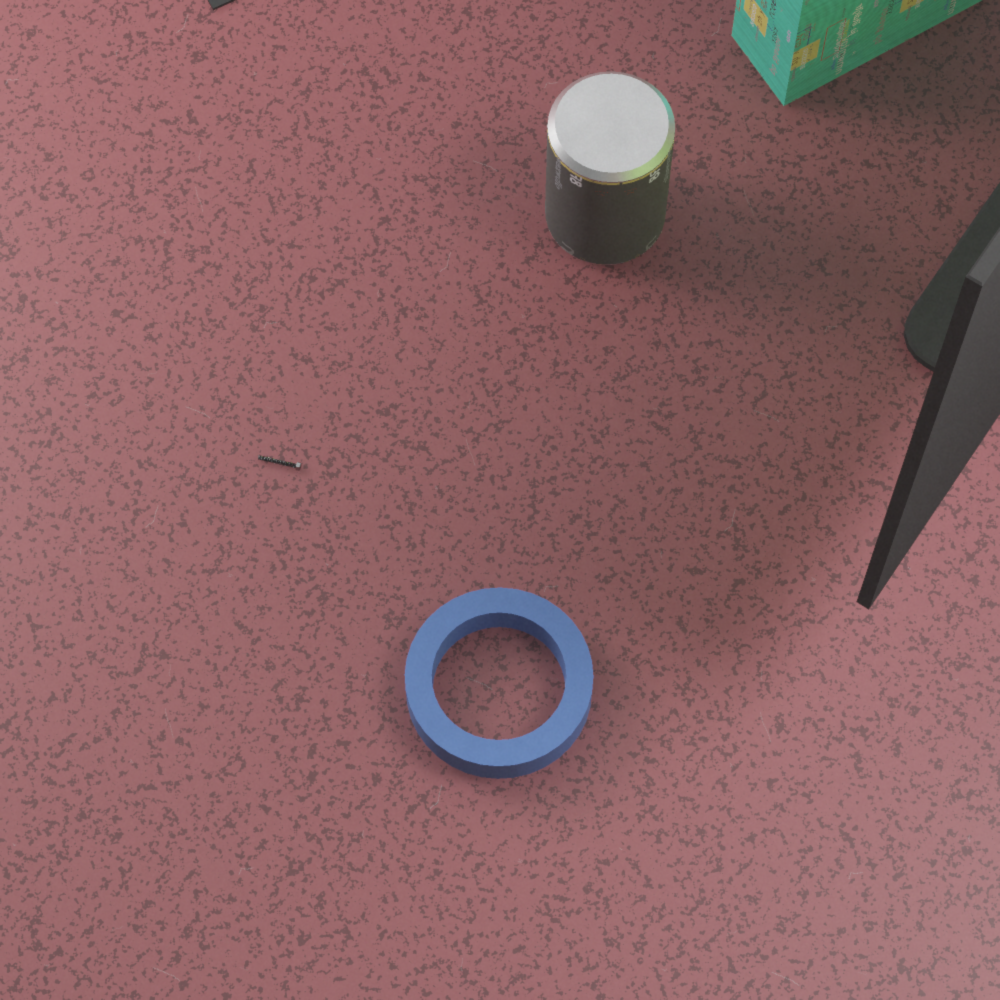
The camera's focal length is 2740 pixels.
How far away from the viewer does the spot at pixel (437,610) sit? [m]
1.56 metres.
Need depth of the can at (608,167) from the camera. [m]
1.57 metres.
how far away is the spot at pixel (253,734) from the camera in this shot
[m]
1.56 metres.
